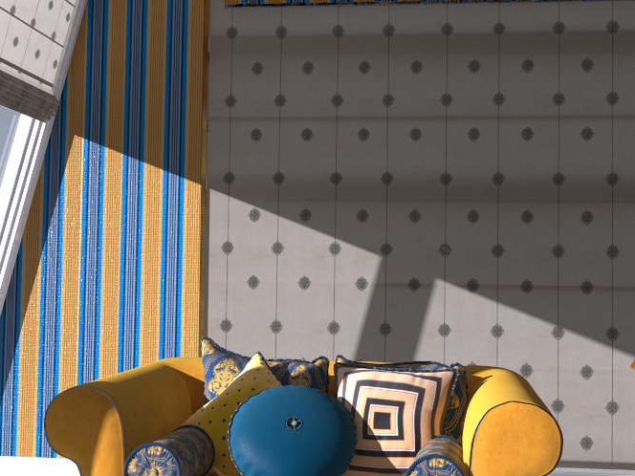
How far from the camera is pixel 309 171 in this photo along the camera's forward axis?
16.9 ft

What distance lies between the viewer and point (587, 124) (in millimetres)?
4958

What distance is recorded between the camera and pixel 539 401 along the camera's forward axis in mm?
2977

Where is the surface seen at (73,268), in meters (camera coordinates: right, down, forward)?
(-1.51, 0.19, 5.29)

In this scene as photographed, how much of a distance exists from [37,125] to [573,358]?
3512 mm

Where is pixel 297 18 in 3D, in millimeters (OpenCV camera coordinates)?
(-120, -1347, 5206)

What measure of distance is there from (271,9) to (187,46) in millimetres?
562

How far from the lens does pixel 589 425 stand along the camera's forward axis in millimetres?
4887

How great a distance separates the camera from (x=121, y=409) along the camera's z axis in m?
3.08

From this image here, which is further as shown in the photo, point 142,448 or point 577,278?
point 577,278

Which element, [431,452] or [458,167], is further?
[458,167]

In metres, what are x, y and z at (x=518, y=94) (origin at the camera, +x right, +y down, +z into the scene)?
(1.20, -0.86, 5.02)

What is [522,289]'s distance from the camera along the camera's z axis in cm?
497

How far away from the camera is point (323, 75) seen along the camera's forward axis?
5.17 meters

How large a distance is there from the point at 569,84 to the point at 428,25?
2.98 feet

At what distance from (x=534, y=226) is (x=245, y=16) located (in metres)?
2.18

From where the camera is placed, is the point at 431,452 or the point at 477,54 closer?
the point at 431,452

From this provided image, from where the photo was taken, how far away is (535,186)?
16.4 feet

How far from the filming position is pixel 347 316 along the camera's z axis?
16.7 feet

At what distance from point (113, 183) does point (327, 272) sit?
1.44 meters

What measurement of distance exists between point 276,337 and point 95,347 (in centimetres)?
113
